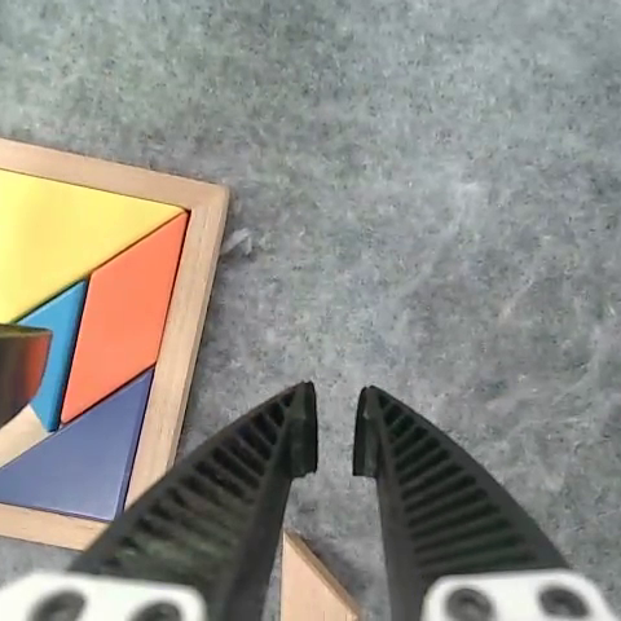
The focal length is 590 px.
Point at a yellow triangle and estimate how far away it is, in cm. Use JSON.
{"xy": [22, 236], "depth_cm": 18.8}
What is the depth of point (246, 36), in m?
0.20
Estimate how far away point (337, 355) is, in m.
0.20
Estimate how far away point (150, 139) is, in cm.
20.0
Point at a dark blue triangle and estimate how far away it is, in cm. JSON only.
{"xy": [74, 472], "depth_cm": 18.3}
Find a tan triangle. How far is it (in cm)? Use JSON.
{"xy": [313, 595], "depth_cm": 18.4}
